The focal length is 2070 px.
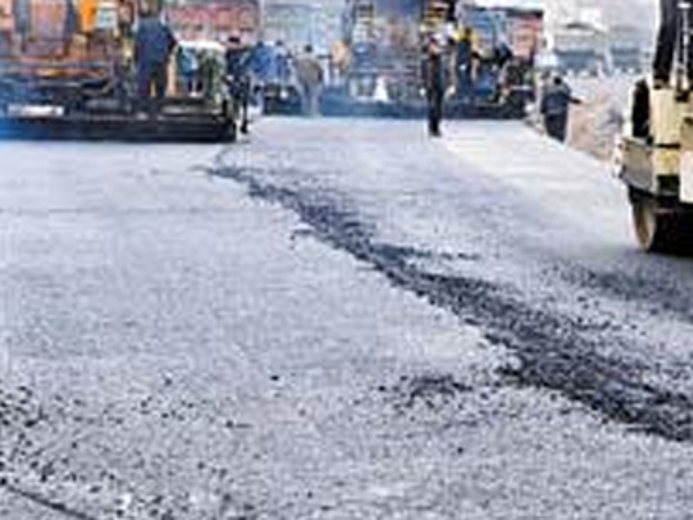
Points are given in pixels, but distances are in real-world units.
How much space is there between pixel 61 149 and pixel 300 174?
4.36 meters

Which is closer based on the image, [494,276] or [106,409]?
[106,409]

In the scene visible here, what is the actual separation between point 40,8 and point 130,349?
690 inches

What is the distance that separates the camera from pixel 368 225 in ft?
48.6

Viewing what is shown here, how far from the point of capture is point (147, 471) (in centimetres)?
661

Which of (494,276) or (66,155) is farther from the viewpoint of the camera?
(66,155)

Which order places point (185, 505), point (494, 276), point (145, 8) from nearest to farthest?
point (185, 505), point (494, 276), point (145, 8)

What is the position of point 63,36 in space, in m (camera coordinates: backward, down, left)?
(-25.97, -2.79, 3.54)

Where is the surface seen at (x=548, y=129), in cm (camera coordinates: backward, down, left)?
(-3319, -211, -326)

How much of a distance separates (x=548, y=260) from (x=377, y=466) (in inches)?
250

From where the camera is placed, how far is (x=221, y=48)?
98.2 ft

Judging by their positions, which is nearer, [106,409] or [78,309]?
[106,409]

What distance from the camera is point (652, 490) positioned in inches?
251

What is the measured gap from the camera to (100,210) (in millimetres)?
15718

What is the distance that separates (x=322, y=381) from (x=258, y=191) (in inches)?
375

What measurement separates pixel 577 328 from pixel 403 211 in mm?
6253

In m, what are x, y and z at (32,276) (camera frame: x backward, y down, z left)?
(-11.61, 0.09, 1.74)

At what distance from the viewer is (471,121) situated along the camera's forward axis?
108 ft

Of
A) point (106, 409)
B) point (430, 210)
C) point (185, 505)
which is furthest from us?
point (430, 210)

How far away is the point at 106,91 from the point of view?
86.0ft

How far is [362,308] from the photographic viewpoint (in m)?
10.4

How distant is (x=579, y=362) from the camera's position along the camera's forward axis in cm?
877

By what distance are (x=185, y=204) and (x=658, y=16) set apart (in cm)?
462
